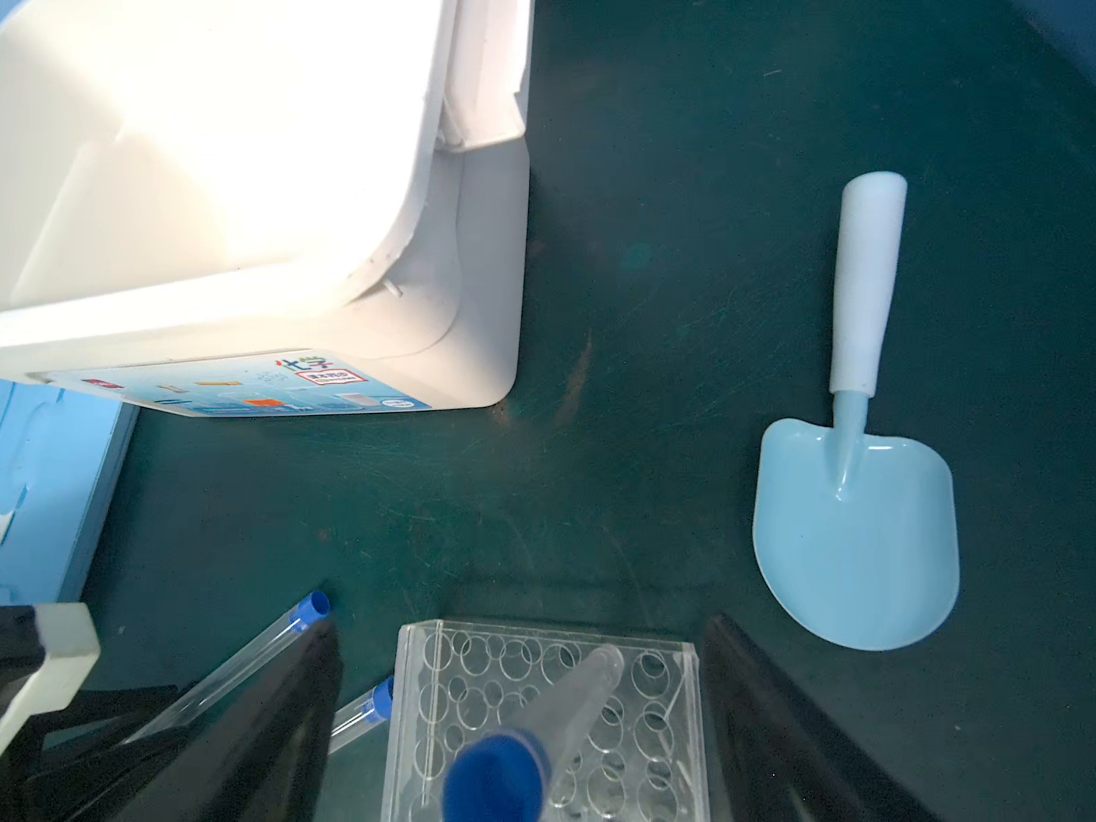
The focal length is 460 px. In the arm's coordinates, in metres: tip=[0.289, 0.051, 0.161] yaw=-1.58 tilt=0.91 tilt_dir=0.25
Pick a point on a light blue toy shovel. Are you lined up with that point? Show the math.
Light blue toy shovel: pixel (856, 540)
Going straight down, the gripper lands at: (605, 607)
Error right in the picture ≈ 0.112 m
Error up in the picture ≈ 0.025 m
Picture right, in the arm's axes = (cos(yaw), sin(yaw)) = (cos(-1.58), sin(-1.58)) = (-0.009, -1.000)
Picture up, in the arm's axes = (-sin(yaw), cos(yaw)) = (1.000, -0.009)
Move = error right * picture right + error up * picture up = 0.112 * (-0.009, -1.000) + 0.025 * (1.000, -0.009) = (0.024, -0.112) m
New position = tip + move = (0.289, 0.051) + (0.024, -0.112) = (0.313, -0.061) m
Distance to move = sqrt(0.024^2 + (-0.112)^2) = 0.115 m
Lined up (within 0.02 m)? 0.115 >= 0.02, so no
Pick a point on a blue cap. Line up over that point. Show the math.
Blue cap: pixel (495, 780)
Going straight down, the gripper lands at: (605, 607)
Error right in the picture ≈ 0.001 m
Error up in the picture ≈ -0.019 m
Picture right, in the arm's axes = (cos(yaw), sin(yaw)) = (cos(-1.58), sin(-1.58)) = (-0.009, -1.000)
Picture up, in the arm's axes = (-sin(yaw), cos(yaw)) = (1.000, -0.009)
Move = error right * picture right + error up * picture up = 0.001 * (-0.009, -1.000) + (-0.019) * (1.000, -0.009) = (-0.019, -0.001) m
New position = tip + move = (0.289, 0.051) + (-0.019, -0.001) = (0.270, 0.050) m
Distance to move = sqrt((-0.019)^2 + (-0.001)^2) = 0.019 m
Lined up before the move (within 0.02 m)? 0.019 < 0.02, so yes
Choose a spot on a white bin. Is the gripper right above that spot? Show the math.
White bin: pixel (198, 212)
Going straight down, the gripper lands at: (605, 607)
Error right in the picture ≈ -0.301 m
Error up in the picture ≈ 0.277 m
Picture right, in the arm's axes = (cos(yaw), sin(yaw)) = (cos(-1.58), sin(-1.58)) = (-0.009, -1.000)
Picture up, in the arm's axes = (-sin(yaw), cos(yaw)) = (1.000, -0.009)
Move = error right * picture right + error up * picture up = -0.301 * (-0.009, -1.000) + 0.277 * (1.000, -0.009) = (0.280, 0.299) m
New position = tip + move = (0.289, 0.051) + (0.280, 0.299) = (0.569, 0.350) m
Distance to move = sqrt(0.280^2 + 0.299^2) = 0.410 m
Lined up (within 0.02 m)? 0.410 >= 0.02, so no
